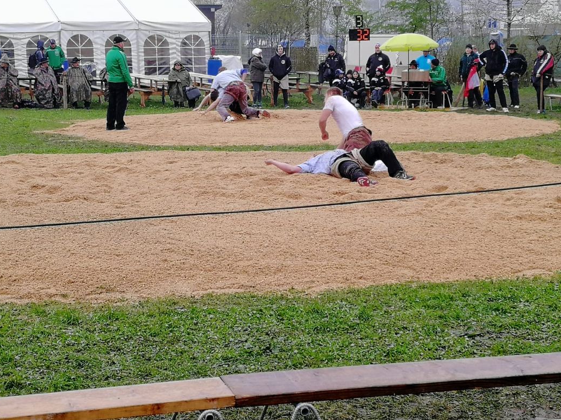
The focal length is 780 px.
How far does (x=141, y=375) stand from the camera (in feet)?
14.4

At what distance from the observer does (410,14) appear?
3938 cm

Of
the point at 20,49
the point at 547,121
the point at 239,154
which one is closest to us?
the point at 239,154

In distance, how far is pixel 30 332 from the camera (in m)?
5.06

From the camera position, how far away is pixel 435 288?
5.96 meters

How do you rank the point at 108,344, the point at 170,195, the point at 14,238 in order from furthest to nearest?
the point at 170,195, the point at 14,238, the point at 108,344

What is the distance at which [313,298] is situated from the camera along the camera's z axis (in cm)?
577

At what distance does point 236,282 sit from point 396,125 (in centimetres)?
1191

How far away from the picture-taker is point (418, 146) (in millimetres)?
13898

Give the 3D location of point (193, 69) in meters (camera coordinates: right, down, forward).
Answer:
(-3.15, -5.08, 28.29)

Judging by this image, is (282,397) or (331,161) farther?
(331,161)

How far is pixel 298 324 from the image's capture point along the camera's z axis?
522cm

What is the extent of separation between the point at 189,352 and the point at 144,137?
1107cm

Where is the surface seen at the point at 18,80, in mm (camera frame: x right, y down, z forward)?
(-8035, -3985, 24008)

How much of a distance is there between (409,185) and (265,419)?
19.6 feet

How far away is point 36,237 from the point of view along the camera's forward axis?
741 centimetres

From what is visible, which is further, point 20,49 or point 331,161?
point 20,49

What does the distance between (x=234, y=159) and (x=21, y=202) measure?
3915 mm

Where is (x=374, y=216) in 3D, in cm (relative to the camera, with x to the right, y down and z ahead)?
(97, 6, 807)

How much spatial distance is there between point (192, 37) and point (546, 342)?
80.5ft

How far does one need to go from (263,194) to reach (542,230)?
320 cm

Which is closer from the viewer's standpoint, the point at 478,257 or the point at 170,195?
the point at 478,257

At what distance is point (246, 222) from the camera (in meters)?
7.90
